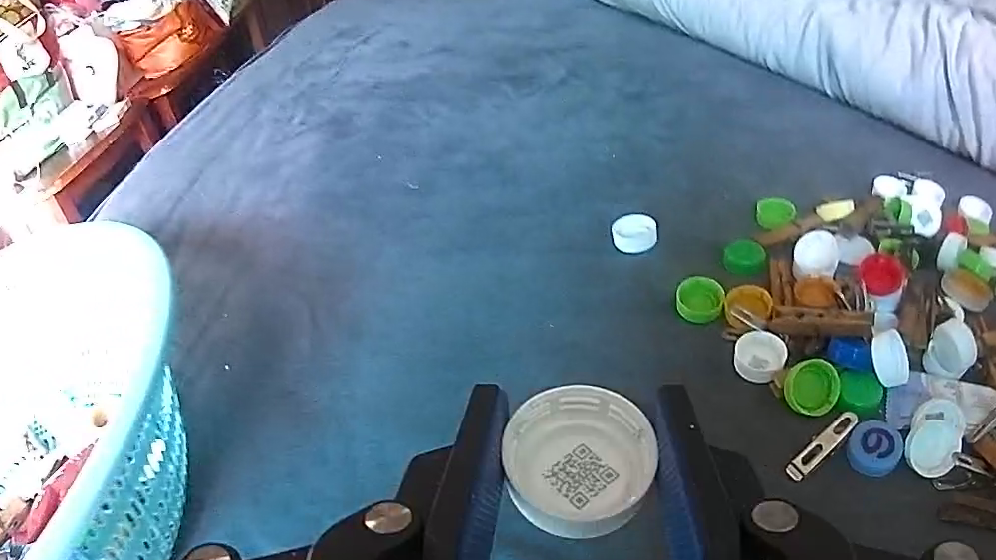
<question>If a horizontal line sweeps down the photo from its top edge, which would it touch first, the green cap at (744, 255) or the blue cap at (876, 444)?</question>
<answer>The green cap</answer>
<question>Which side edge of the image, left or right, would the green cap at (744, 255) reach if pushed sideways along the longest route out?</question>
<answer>Left</answer>
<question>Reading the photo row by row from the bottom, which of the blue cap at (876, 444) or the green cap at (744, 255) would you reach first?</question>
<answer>The blue cap</answer>
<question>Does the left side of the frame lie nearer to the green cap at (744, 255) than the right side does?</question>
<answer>No</answer>
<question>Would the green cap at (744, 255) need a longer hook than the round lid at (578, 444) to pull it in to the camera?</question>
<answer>Yes</answer>
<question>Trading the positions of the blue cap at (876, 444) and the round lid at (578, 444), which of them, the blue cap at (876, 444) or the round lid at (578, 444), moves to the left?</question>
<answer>The blue cap</answer>
